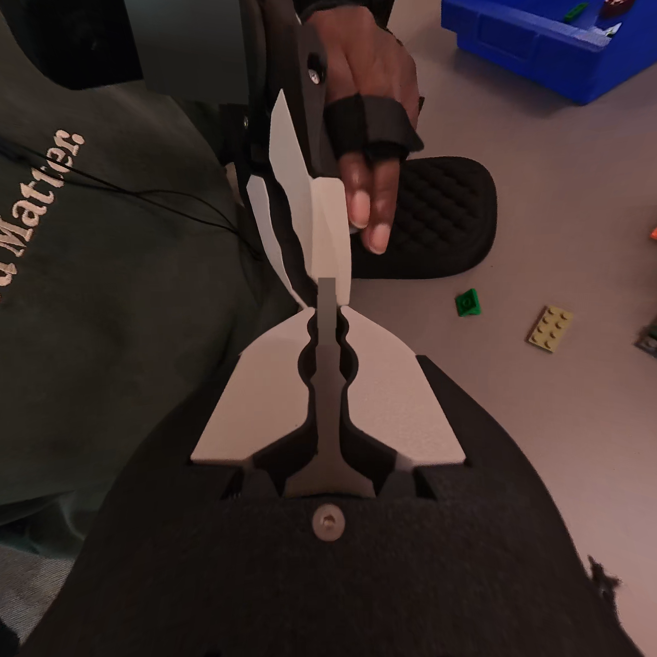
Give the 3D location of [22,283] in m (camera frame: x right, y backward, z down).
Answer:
(-0.164, -0.148, -0.024)

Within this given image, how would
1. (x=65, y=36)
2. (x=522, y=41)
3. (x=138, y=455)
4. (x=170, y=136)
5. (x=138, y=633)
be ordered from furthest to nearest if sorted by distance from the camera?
(x=522, y=41) → (x=170, y=136) → (x=65, y=36) → (x=138, y=455) → (x=138, y=633)

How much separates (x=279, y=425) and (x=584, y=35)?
366mm

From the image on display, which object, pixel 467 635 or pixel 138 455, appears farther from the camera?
pixel 138 455

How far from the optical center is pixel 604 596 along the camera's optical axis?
13.9 centimetres

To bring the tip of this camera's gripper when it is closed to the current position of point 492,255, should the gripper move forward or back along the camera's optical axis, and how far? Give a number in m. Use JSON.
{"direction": "forward", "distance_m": 0.082}

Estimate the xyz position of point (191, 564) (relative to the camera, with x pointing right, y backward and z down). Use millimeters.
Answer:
(-22, -44, 38)

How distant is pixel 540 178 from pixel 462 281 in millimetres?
120

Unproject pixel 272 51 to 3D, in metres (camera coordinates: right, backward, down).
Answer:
(-0.023, -0.113, -0.114)

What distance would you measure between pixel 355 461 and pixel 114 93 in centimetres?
28.2

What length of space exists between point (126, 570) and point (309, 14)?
0.717 ft

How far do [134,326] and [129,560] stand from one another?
0.172m

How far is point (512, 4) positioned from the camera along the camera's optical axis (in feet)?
1.085

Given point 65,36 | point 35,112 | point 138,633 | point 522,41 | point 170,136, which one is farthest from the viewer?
point 522,41

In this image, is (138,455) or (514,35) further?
(514,35)

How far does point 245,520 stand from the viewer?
49mm

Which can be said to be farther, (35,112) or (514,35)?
(514,35)

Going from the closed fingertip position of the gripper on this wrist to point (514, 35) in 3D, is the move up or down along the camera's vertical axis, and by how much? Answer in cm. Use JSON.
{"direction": "up", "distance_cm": 26.6}

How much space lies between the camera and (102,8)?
103mm

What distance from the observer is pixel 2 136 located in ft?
0.483

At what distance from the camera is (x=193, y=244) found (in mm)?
217

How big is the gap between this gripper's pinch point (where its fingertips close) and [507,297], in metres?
0.152

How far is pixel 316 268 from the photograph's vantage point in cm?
12.6

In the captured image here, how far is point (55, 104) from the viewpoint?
167mm

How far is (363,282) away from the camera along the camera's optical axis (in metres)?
0.252

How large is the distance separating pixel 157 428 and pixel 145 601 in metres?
0.037

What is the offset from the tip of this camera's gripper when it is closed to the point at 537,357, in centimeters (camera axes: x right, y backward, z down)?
(14.3, -4.5, 2.9)
